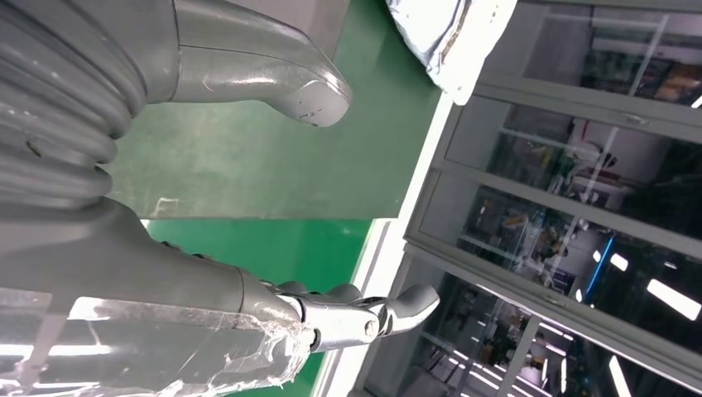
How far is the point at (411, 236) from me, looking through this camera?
2.024 metres

